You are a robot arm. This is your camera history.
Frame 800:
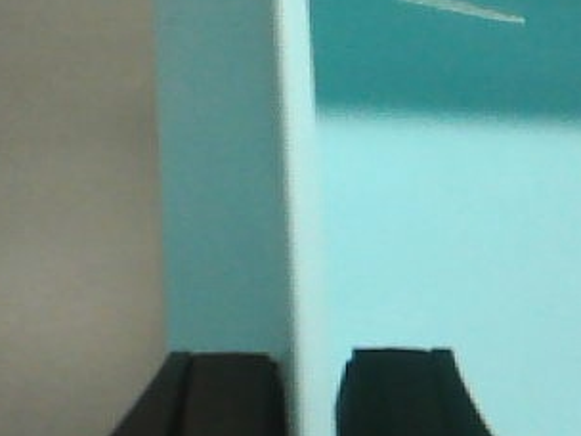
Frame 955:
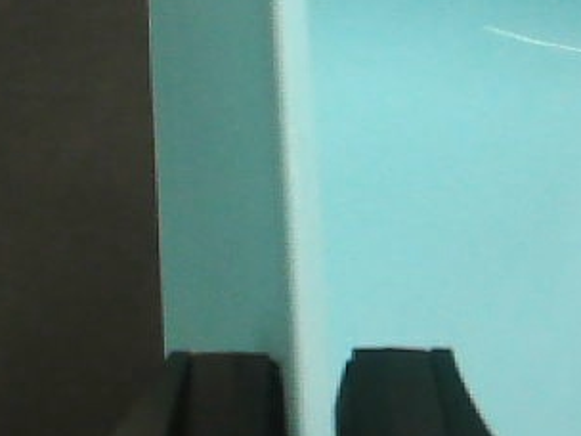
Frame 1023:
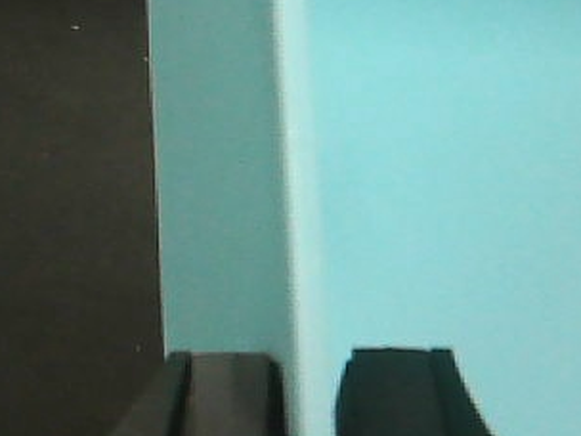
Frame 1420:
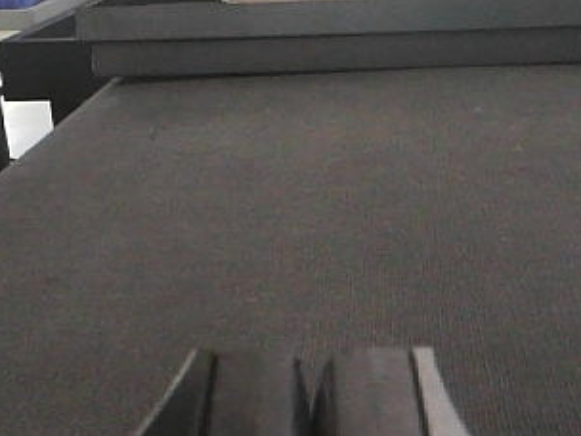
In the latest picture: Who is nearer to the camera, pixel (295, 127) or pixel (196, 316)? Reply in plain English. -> Of pixel (295, 127) and pixel (196, 316), the one in front from the camera's view is pixel (196, 316).
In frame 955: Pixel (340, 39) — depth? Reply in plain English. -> In camera coordinates, pixel (340, 39) has a depth of 24.3 centimetres.
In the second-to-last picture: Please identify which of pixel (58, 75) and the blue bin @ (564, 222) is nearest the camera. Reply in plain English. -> Between pixel (58, 75) and the blue bin @ (564, 222), the one closer to the camera is the blue bin @ (564, 222).
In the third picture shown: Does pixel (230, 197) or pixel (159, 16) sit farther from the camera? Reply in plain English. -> Of pixel (230, 197) and pixel (159, 16), the one farther from the camera is pixel (159, 16).
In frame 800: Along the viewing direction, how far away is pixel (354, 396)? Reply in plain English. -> The distance from the camera to pixel (354, 396) comes out to 10.0 centimetres.
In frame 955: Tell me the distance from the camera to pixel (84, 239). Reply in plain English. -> Looking through the camera, pixel (84, 239) is about 59.0 centimetres away.
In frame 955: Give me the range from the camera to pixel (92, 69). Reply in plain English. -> Pixel (92, 69) has a depth from the camera of 72.9 centimetres.
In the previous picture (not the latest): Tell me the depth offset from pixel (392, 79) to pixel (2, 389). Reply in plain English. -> The additional distance from the camera to pixel (2, 389), beyond pixel (392, 79), is 32.4 centimetres.
